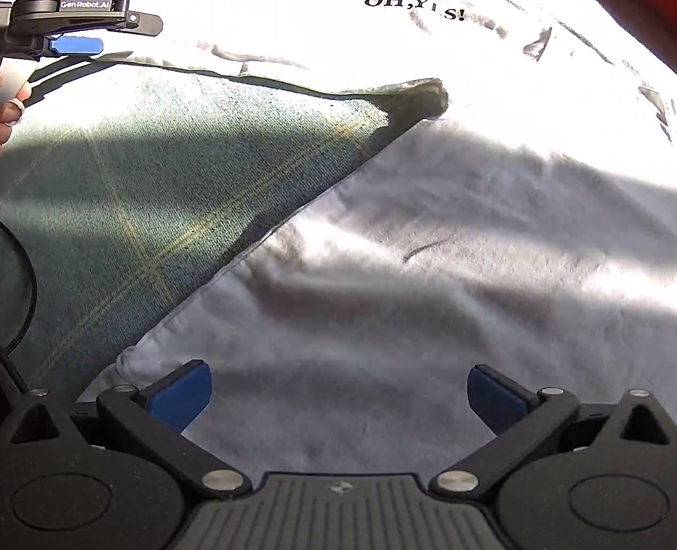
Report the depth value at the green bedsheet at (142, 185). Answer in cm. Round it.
The z-distance from the camera to the green bedsheet at (142, 185) is 24 cm.
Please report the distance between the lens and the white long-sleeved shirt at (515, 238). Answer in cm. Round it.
The camera sees the white long-sleeved shirt at (515, 238) at a depth of 21 cm.
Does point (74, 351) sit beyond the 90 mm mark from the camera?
yes
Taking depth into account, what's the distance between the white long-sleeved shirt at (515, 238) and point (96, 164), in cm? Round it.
Measured in 3D, the distance from the white long-sleeved shirt at (515, 238) to point (96, 164) is 29 cm.
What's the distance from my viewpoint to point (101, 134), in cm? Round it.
Point (101, 134) lies at roughly 26 cm from the camera.
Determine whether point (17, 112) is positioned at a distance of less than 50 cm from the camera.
yes
